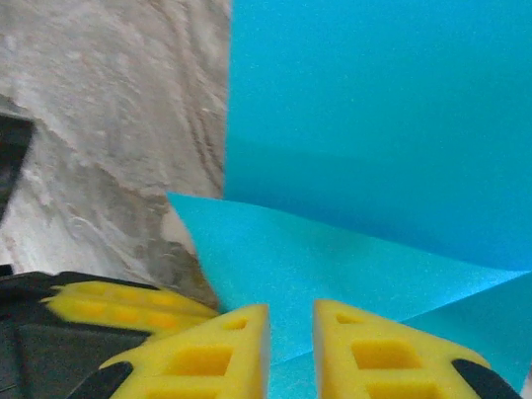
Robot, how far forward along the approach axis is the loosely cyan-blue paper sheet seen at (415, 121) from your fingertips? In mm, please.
Roughly 21 millimeters
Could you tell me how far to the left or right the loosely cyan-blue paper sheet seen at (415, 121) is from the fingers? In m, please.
Right by 0.030 meters
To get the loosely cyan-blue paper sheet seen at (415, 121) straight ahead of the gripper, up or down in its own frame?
Up
